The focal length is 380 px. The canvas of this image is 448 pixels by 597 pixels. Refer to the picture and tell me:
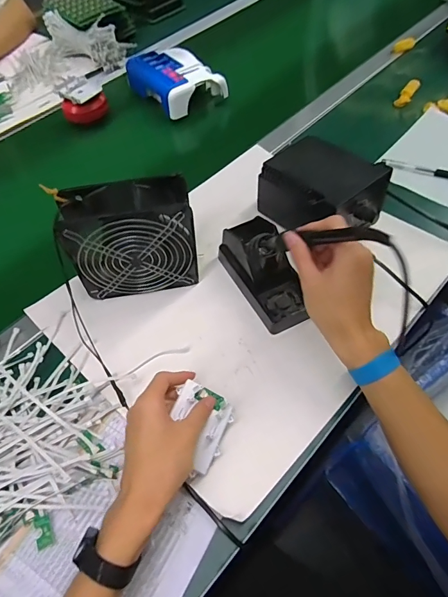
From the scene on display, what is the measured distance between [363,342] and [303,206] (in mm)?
225

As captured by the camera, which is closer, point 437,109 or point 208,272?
point 208,272

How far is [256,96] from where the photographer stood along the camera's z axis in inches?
59.78

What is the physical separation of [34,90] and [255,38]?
2.906ft

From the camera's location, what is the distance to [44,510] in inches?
14.21

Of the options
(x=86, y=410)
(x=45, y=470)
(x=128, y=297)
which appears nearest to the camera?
(x=45, y=470)

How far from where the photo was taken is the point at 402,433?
15.09 inches

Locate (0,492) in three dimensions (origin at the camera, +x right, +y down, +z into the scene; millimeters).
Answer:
(-226, 197, 363)

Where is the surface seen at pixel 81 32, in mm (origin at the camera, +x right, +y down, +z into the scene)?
(-313, -577, 861)

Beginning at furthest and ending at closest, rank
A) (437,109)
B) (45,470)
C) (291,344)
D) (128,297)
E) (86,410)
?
(437,109) → (128,297) → (291,344) → (86,410) → (45,470)

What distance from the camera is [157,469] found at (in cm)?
31.6

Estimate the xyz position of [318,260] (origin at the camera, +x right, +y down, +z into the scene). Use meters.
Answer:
(0.105, -0.041, 0.441)

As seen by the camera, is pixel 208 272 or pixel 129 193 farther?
pixel 208 272

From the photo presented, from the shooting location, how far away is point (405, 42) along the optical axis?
87.1cm

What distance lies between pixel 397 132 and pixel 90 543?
82.0cm

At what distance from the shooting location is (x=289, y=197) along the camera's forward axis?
0.548m

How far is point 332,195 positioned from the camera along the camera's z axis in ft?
1.682

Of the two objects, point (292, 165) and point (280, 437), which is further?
point (292, 165)

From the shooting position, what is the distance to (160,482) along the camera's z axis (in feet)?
1.015

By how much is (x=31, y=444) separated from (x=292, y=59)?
5.067ft

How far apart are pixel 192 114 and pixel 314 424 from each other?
0.660 m

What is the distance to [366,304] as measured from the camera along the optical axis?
0.396m

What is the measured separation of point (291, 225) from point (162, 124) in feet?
1.362
